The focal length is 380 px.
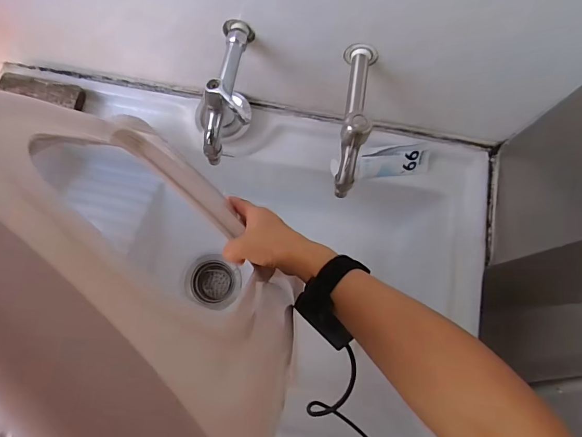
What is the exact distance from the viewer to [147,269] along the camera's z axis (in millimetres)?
739

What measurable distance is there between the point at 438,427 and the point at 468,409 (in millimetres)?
34

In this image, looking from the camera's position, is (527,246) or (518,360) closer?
(527,246)

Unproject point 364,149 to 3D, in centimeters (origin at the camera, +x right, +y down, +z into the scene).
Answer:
(11.4, -10.9, 61.4)

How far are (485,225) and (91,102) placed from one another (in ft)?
2.150

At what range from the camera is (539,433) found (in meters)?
0.238

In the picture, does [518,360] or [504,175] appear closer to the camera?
[504,175]

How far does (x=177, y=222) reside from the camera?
751 millimetres

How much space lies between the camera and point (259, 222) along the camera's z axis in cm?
42.3

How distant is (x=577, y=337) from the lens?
665mm

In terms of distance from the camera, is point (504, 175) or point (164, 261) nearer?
point (504, 175)

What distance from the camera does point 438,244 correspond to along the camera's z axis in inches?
24.89

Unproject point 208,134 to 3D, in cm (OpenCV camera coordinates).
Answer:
(-9.6, -9.6, 43.2)

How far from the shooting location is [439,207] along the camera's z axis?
641 millimetres

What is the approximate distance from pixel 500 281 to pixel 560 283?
12.4cm

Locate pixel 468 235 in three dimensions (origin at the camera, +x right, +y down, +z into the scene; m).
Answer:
(0.265, 0.025, 0.601)

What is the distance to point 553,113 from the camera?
52.8cm

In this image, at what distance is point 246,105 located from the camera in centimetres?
57.9

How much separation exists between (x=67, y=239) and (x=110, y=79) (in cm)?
55.6

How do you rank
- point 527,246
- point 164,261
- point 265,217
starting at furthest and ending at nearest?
point 164,261
point 527,246
point 265,217

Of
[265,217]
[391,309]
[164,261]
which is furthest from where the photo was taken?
[164,261]

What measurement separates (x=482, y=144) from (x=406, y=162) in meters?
0.134

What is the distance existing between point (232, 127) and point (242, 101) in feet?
0.138
